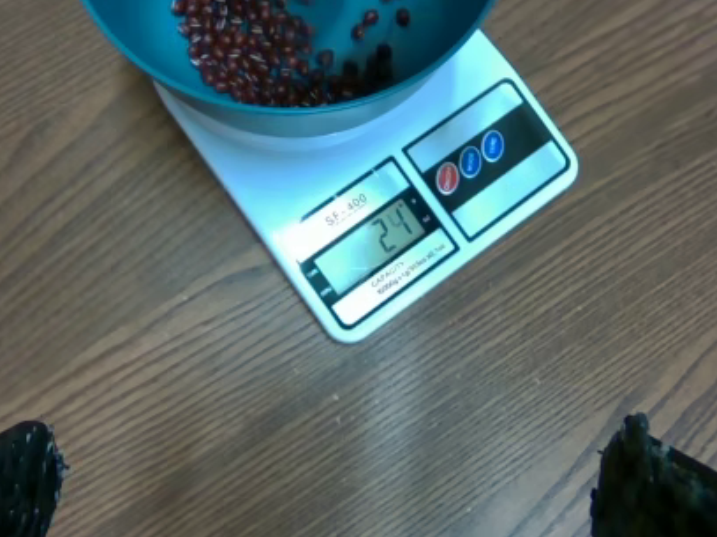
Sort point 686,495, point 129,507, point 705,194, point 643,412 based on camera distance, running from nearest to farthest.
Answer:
point 686,495, point 129,507, point 643,412, point 705,194

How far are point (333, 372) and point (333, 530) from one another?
7.2 cm

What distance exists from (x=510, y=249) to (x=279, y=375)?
0.431 ft

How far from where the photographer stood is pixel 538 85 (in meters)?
0.310

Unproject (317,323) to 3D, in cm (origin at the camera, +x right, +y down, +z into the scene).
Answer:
(-2.0, 2.7, 28.1)

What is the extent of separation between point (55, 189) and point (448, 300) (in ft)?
0.678

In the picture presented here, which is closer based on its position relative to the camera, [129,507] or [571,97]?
[129,507]

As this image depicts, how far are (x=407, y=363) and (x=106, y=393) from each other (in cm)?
14.5

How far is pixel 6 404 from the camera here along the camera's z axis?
0.265 metres

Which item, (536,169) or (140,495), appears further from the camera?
(536,169)

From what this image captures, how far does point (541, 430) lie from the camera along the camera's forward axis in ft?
0.914

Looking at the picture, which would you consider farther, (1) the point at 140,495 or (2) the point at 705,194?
(2) the point at 705,194

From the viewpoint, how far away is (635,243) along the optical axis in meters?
0.298

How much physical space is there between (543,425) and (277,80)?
0.671ft

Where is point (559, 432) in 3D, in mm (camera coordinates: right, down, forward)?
(96, 78, 279)

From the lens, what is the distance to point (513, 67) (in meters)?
0.311

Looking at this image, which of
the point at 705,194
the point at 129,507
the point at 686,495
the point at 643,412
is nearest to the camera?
the point at 686,495

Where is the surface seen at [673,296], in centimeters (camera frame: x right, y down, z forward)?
(15.9, 1.4, 29.4)

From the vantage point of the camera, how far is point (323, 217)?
0.883ft

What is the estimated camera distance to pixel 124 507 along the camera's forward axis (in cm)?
26.0

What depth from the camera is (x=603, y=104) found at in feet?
1.019

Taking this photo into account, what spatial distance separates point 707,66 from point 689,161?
59 millimetres

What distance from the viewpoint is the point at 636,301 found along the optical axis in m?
0.292
